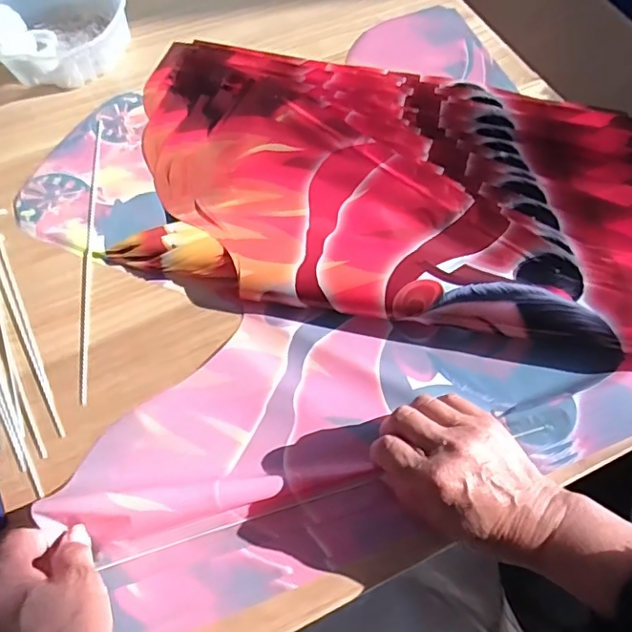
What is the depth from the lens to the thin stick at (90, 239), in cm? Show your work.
Edge pixels: (97, 118), (81, 404)
True size across the line of sight ≈ 27.0 cm
Size in pixels = √((97 - 81)² + (404 - 118)²) = 286 px
Focal length ≈ 540 px
Distance from the camera = focal length · true size / size in pixels = 540 · 27.0 / 286 = 51.0 cm
